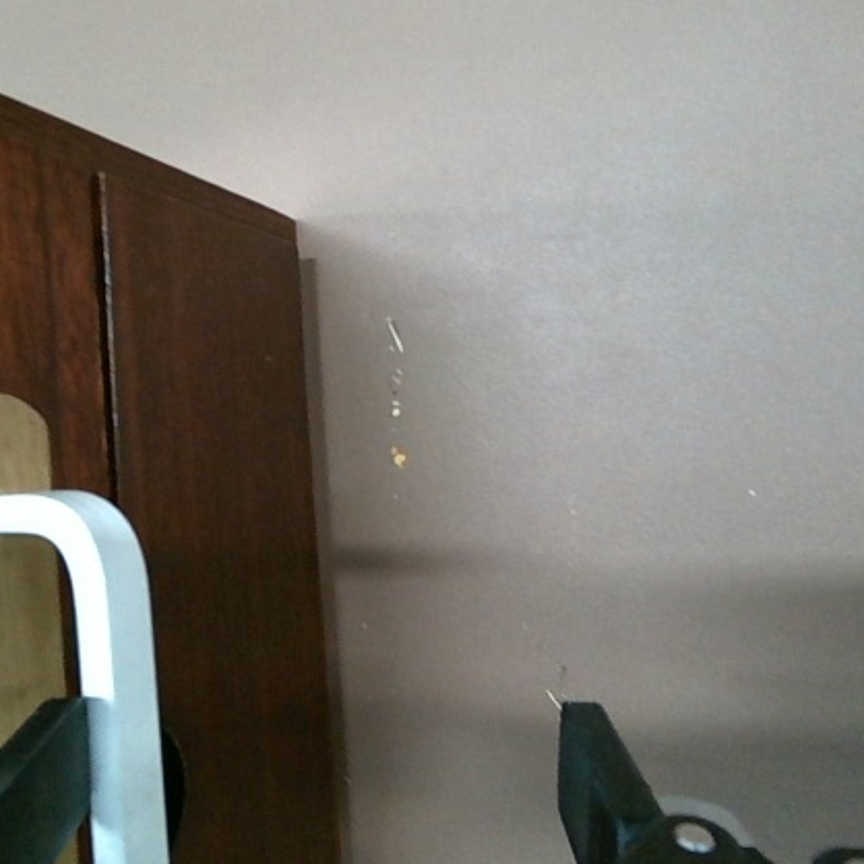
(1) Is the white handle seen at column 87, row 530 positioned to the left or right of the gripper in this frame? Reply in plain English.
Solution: In this image, the white handle seen at column 87, row 530 sits on the gripper's left.
